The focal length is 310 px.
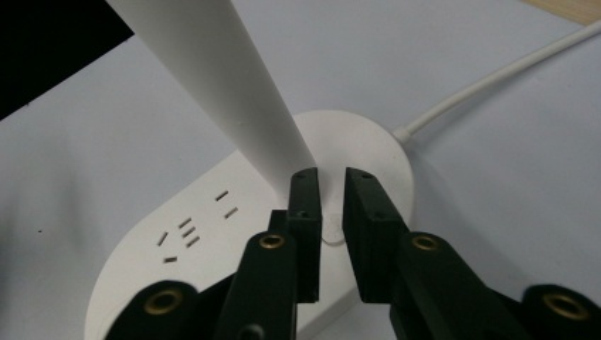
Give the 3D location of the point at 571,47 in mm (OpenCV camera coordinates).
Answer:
(162, -73, 183)

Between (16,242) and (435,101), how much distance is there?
0.33 meters

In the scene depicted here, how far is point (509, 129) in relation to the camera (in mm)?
170

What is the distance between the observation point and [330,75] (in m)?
0.23

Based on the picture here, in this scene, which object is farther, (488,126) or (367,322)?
(488,126)

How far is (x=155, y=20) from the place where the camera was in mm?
64

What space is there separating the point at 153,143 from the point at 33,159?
0.471 ft

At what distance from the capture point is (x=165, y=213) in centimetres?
17.5

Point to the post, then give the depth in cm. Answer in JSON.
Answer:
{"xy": [213, 70], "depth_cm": 7.5}

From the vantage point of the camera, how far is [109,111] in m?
0.30

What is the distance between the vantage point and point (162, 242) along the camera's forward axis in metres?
0.17

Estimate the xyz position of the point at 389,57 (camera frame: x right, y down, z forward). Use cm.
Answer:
(6.5, -8.2, 22.4)

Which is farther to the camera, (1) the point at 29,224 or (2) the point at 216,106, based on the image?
(1) the point at 29,224

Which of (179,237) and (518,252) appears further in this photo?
(179,237)

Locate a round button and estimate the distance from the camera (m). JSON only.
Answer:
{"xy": [330, 237], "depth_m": 0.137}

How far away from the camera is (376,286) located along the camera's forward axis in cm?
7.6

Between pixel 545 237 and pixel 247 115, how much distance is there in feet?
0.47

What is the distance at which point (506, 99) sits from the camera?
0.18 meters

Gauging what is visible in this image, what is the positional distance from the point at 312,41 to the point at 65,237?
248 millimetres
